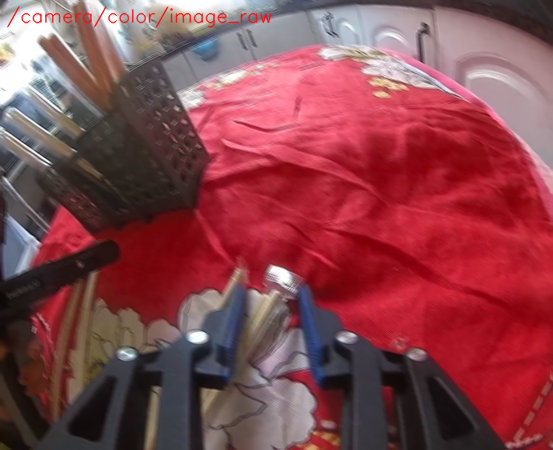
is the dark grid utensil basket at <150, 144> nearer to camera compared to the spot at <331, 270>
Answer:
no
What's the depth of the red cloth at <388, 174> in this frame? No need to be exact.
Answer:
0.14 m
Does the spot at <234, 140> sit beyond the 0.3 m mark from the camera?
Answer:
no
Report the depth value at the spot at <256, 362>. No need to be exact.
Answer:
0.10 m
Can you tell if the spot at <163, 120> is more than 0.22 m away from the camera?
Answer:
no
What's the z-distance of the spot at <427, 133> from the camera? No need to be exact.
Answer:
0.14 m
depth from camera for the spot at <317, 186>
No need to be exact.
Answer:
0.14 m
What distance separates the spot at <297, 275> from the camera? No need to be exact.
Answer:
0.12 m
